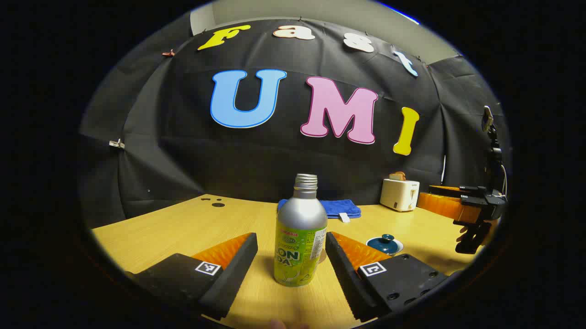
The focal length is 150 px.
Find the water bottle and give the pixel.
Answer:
(301, 233)

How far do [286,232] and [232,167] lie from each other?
484 mm

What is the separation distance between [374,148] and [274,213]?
0.539 meters

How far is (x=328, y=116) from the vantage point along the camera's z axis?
21.69 inches

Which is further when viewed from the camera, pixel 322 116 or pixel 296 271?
pixel 322 116

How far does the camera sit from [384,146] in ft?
1.980

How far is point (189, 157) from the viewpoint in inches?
20.63

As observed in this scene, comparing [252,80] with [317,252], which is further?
[252,80]

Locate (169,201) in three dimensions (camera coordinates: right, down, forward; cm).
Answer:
(-58.6, 18.5, 49.4)

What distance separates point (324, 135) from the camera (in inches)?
22.17

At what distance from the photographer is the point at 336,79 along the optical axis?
1.722 feet

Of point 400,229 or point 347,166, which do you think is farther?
point 347,166

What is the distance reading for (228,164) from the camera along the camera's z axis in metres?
0.555

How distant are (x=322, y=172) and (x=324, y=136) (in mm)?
171

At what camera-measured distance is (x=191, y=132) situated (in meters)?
0.506

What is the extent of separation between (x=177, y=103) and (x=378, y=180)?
1078 mm

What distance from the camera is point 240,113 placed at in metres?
0.511

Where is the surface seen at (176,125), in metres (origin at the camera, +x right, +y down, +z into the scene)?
(-0.531, -0.217, 0.487)

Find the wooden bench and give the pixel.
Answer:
(174, 228)
